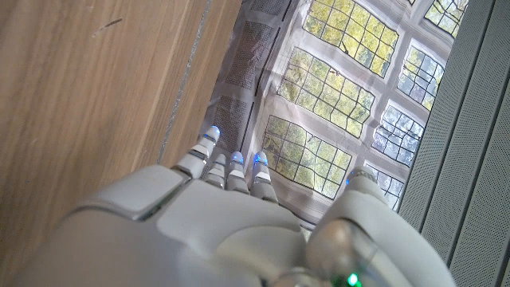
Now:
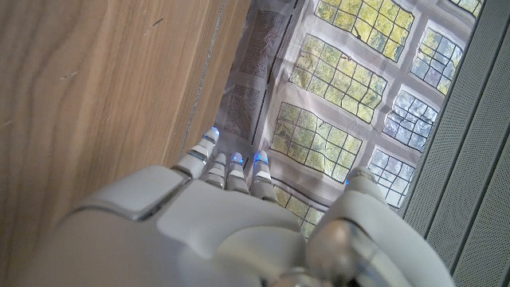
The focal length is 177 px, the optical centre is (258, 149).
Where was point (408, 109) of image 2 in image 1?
[395, 124]
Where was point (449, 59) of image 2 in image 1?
[432, 76]
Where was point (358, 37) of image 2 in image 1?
[345, 52]
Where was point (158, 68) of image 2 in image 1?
[118, 77]
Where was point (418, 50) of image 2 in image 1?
[403, 67]
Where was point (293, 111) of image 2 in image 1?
[282, 124]
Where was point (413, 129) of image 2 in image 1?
[400, 144]
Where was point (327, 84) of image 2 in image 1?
[316, 98]
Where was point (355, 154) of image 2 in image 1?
[344, 169]
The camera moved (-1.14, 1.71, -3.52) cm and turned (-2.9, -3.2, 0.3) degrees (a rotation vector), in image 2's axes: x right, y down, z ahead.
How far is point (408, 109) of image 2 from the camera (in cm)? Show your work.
Match in image 1: (395, 124)
Lens distortion: small
Without the rotation = (395, 124) rotated by (2.9, 3.2, -0.3) degrees = (413, 113)
Disparity in x = 413 − 408 = 5 px, too small to triangulate
Estimated depth ≈ 67.0 cm
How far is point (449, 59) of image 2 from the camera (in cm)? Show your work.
Match in image 1: (432, 76)
Lens distortion: small, but non-square pixels can throw off triangulation
Estimated depth ≈ 66.3 cm
